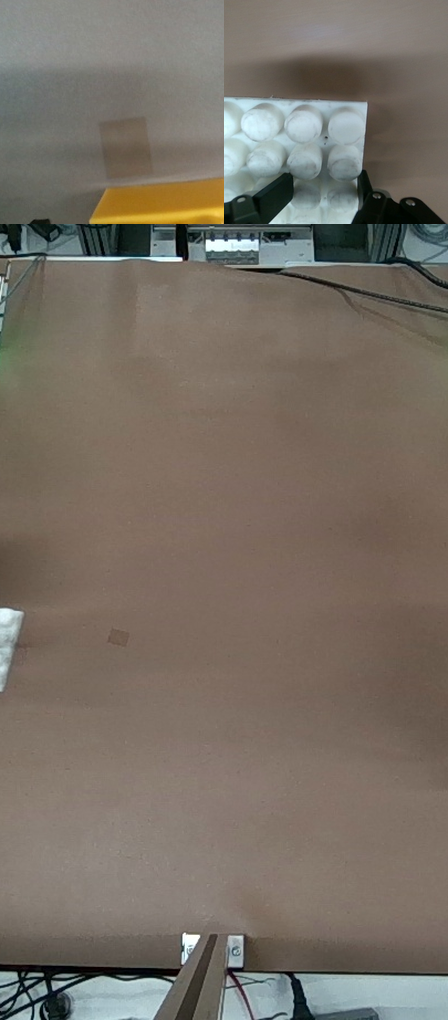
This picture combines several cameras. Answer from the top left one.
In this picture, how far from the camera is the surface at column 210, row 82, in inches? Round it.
7 in from the camera.
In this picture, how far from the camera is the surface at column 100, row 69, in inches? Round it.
7 in from the camera.
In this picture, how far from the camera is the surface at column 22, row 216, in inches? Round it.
8 in from the camera.
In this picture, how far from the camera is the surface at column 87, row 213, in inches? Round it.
7 in from the camera.
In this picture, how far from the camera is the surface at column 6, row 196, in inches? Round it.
8 in from the camera.
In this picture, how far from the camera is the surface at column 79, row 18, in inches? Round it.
7 in from the camera.
